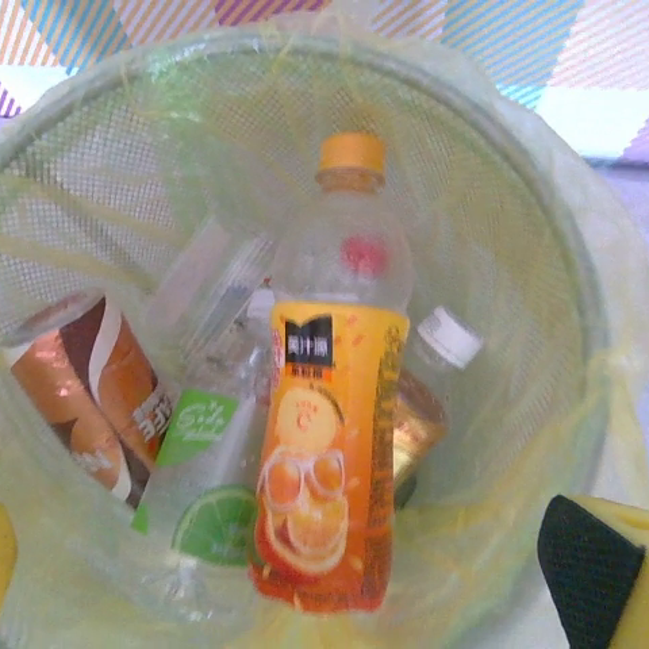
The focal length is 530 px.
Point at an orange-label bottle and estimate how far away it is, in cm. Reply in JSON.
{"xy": [321, 560], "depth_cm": 20.8}
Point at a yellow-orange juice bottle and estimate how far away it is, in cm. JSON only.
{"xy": [342, 267], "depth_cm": 22.3}
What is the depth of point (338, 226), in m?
0.233
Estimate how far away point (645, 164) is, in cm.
47.8
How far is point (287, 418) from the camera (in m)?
0.221
